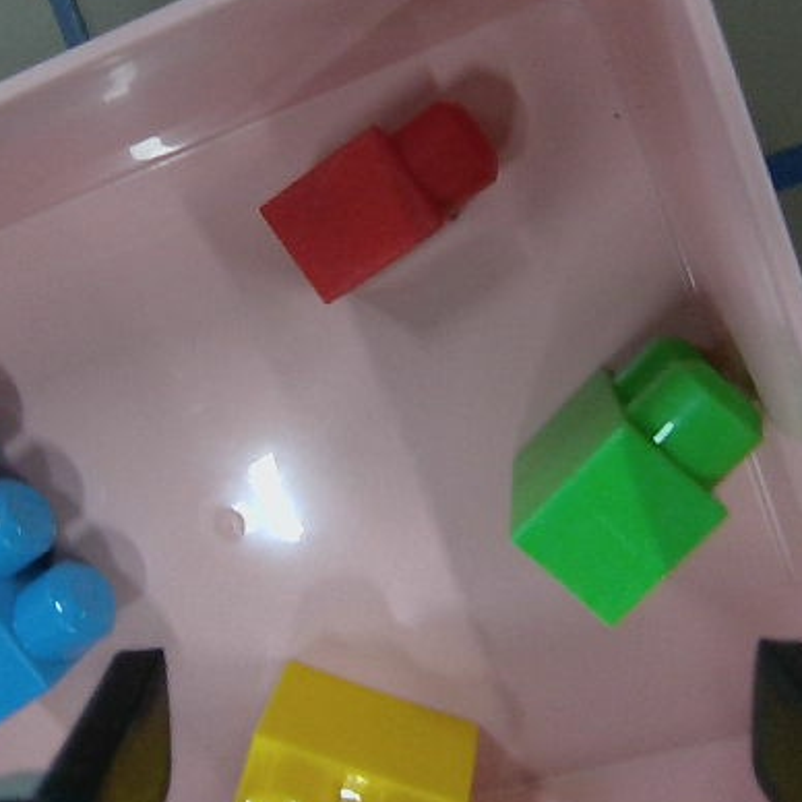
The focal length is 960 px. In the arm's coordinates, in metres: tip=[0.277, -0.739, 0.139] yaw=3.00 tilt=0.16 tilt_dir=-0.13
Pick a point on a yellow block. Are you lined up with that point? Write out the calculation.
Yellow block: pixel (342, 749)
Spot straight below the gripper: (494, 461)
Error right in the image ~ -0.043 m
Error up in the image ~ -0.079 m
Image right, in the arm's axes = (cos(yaw), sin(yaw)) = (cos(3.00), sin(3.00)) = (-0.990, 0.141)
Image up, in the arm's axes = (-sin(yaw), cos(yaw)) = (-0.141, -0.990)
Move = error right * image right + error up * image up = -0.043 * (-0.990, 0.141) + (-0.079) * (-0.141, -0.990) = (0.054, 0.072) m
Target = tip + move = (0.277, -0.739) + (0.054, 0.072) = (0.331, -0.667) m
Distance to move = sqrt(0.054**2 + 0.072**2) = 0.090 m
Lined up (within 0.02 m)? 0.090 >= 0.02, so no
